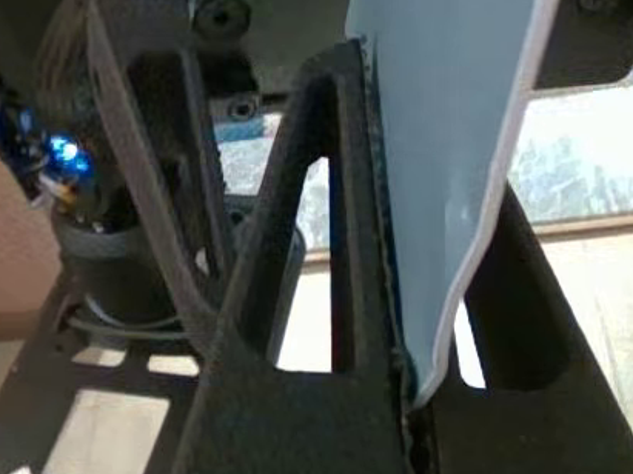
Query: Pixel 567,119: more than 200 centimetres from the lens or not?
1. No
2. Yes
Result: 1
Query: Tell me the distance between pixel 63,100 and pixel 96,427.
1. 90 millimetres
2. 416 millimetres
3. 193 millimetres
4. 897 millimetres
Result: 3
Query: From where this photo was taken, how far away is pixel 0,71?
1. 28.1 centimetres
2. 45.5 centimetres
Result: 2
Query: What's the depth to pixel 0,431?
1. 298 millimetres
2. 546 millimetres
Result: 2
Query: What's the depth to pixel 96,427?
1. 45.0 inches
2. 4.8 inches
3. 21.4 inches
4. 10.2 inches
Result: 3
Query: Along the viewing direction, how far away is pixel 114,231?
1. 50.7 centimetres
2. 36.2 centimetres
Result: 1
